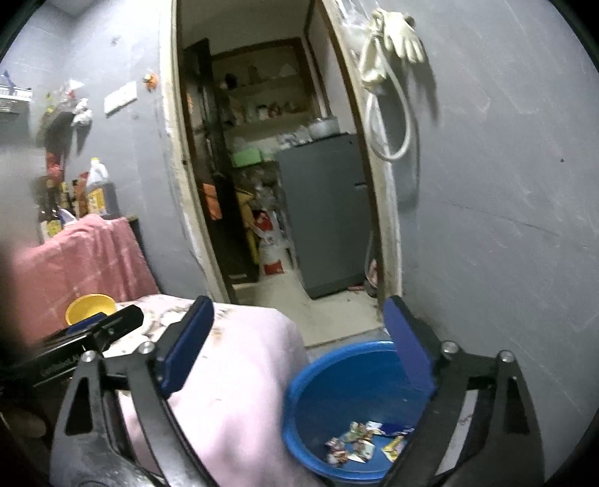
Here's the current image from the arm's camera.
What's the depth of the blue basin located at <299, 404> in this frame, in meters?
About 0.296 m.
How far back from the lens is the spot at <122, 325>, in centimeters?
Close to 12.9 cm.
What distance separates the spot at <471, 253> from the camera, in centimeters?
I'd estimate 52.1 cm.
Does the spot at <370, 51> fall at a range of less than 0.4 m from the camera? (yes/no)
No
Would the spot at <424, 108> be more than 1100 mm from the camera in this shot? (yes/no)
No
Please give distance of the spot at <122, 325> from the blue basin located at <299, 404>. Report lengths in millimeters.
The distance is about 294 mm.
